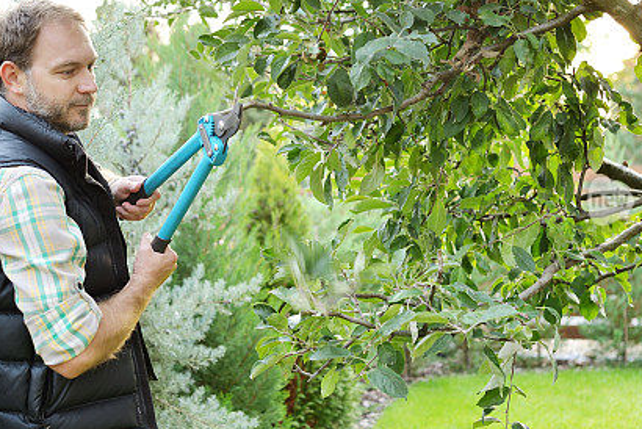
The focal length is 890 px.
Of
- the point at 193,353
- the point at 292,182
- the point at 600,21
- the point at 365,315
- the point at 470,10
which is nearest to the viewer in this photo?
the point at 365,315

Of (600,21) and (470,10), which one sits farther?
(600,21)

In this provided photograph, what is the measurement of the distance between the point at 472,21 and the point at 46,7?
3.16ft

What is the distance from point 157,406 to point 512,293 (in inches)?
78.1

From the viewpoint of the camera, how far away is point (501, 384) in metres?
1.55

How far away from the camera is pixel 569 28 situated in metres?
2.14

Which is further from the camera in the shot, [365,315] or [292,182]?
[292,182]

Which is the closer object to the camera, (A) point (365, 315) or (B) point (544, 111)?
(A) point (365, 315)

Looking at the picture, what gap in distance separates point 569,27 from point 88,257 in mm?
1248

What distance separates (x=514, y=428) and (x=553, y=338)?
1.72ft

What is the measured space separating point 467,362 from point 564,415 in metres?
2.91

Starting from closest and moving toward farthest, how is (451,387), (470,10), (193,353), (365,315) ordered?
(365,315), (470,10), (193,353), (451,387)

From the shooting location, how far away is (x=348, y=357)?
1664mm

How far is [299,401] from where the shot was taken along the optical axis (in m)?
5.98

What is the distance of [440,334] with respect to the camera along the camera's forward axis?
1.52 m

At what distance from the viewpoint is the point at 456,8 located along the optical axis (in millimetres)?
2054

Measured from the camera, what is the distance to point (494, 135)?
234cm

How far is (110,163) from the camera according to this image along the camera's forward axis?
12.0 ft

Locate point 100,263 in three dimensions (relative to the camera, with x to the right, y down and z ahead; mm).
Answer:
(-485, 108, 1960)

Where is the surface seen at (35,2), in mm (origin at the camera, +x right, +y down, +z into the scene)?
(-636, -473, 1970)

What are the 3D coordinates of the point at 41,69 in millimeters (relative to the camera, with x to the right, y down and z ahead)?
(-612, -317, 1939)

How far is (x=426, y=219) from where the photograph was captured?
7.27 feet

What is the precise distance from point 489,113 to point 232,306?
118 inches
